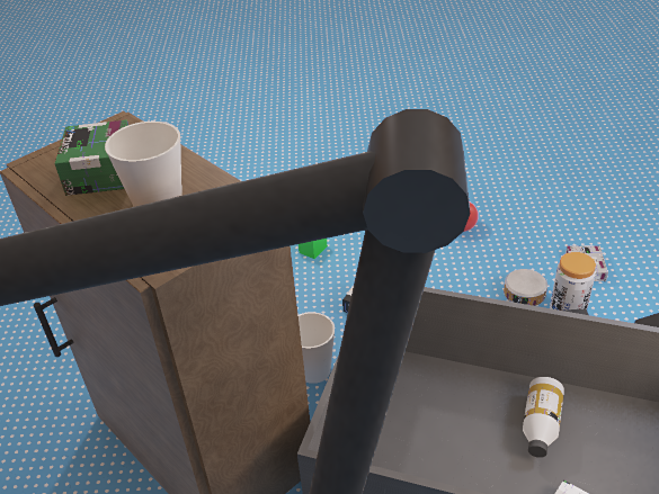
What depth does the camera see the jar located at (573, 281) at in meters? 1.42
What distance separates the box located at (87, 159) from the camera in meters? 0.96
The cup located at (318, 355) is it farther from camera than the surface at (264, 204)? yep
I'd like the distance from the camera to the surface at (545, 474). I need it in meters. 1.25
